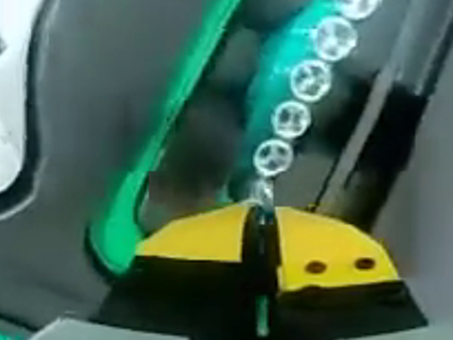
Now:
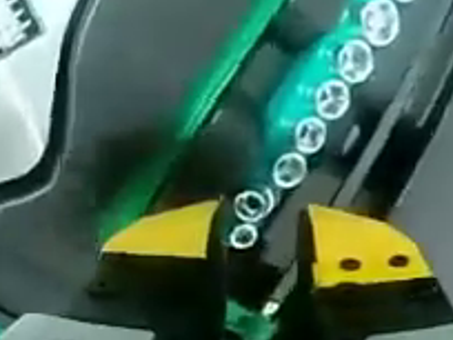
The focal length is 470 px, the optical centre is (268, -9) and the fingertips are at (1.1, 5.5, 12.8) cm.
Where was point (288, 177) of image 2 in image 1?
[273, 164]
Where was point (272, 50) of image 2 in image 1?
[244, 34]
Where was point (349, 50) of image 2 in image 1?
[327, 26]
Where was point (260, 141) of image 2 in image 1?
[242, 128]
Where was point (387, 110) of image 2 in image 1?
[376, 81]
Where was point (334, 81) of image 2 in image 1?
[311, 60]
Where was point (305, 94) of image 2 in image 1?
[281, 77]
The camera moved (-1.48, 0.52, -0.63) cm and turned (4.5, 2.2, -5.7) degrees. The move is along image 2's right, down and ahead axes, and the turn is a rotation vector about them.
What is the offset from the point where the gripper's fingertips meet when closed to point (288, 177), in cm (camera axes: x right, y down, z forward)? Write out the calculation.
Same point in image 1: (273, 164)
Lens distortion: significant, but it mostly cancels in the depth
Corrected for the turn = (273, 164) rotated by (-4.5, -2.2, 5.7) degrees = (235, 206)
Disparity in x = 235 - 288 = -53 px
Pixels from centre = 235 - 268 = -33 px
Depth = (focal length * move right - pixels from centre * move ahead) / disparity = (470 * (-1.48) - (-33) * (-0.63)) / (-53) = (-695.6 - 20.79) / (-53) = -716.39 / (-53) = 13.5 cm
Right of the camera ~ 0.6 cm
Down from the camera ~ 5.7 cm
From the fingertips = (right, down, depth) - fingertips = (0.6, 5.7, 13.5) - (1.1, 5.5, 12.8) = (-0.5, 0.2, 0.7) cm
Is that point where the fingertips would close? maybe
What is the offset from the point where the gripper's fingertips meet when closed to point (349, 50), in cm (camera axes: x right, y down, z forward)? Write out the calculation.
Same point in image 1: (327, 26)
Lens distortion: small
Corrected for the turn = (327, 26) rotated by (-4.5, -2.2, 5.7) degrees = (304, 68)
Disparity in x = 304 - 349 = -45 px
Pixels from centre = 304 - 268 = 36 px
Depth = (focal length * move right - pixels from centre * move ahead) / disparity = (470 * (-1.48) - 36 * (-0.63)) / (-45) = (-695.6 - (-22.68)) / (-45) = -672.92 / (-45) = 15.0 cm
Right of the camera = (x - centre x) * depth / focal length = (349 - 268) * 15.0 / 470 = 2.6 cm
Down from the camera = (y - centre y) * depth / focal length = (50 - (-9)) * 15.0 / 470 = 1.9 cm
From the fingertips = (right, down, depth) - fingertips = (2.6, 1.9, 15.0) - (1.1, 5.5, 12.8) = (1.5, -3.6, 2.2) cm
Is that point where the fingertips would close? no
